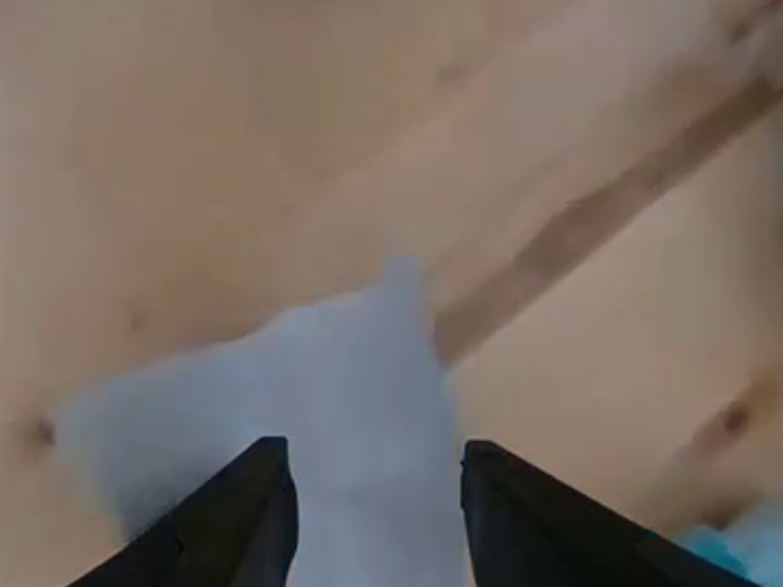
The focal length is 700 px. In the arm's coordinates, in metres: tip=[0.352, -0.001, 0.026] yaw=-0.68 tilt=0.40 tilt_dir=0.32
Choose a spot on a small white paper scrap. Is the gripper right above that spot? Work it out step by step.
Small white paper scrap: pixel (336, 413)
Going straight down, the gripper lands at: (342, 456)
Offset right in the image ≈ -0.001 m
Offset up in the image ≈ 0.008 m
Image right, in the arm's axes = (cos(yaw), sin(yaw)) = (cos(-0.68), sin(-0.68)) = (0.778, -0.629)
Image up, in the arm's axes = (-sin(yaw), cos(yaw)) = (0.629, 0.778)
Move = offset right × image right + offset up × image up = -0.001 × (0.778, -0.629) + 0.008 × (0.629, 0.778) = (0.004, 0.007) m
Goal = tip + move = (0.352, -0.001) + (0.004, 0.007) = (0.356, 0.006) m
Length of the move = √(0.004² + 0.007²) = 0.008 m
Lined up (within 0.02 m)? 0.008 < 0.02, so yes
